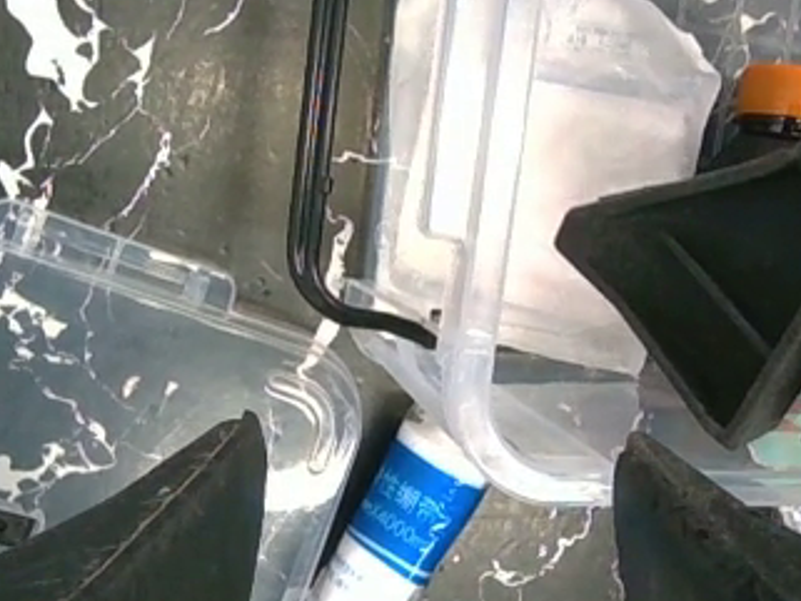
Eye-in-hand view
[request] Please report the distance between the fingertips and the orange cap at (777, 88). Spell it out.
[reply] Twenty-one centimetres.
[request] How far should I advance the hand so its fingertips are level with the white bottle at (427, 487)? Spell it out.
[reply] Seven centimetres.
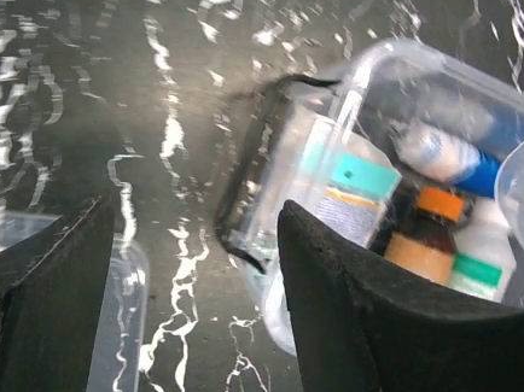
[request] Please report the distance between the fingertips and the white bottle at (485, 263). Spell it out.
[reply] Twenty-eight centimetres.
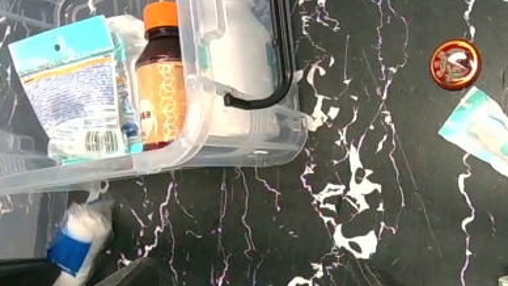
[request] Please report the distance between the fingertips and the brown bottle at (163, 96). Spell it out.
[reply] Twenty centimetres.
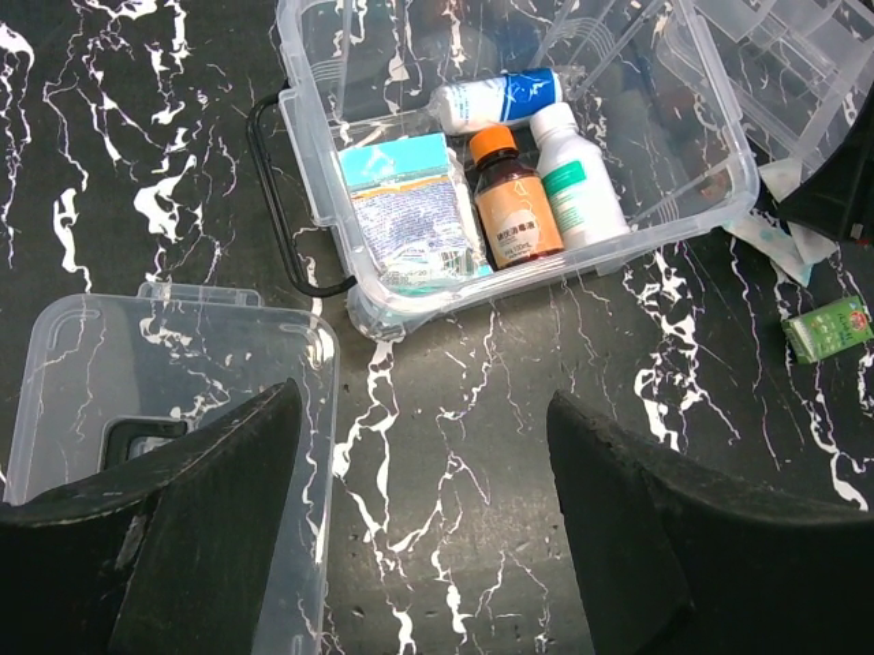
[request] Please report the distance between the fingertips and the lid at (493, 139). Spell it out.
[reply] Twenty-four centimetres.
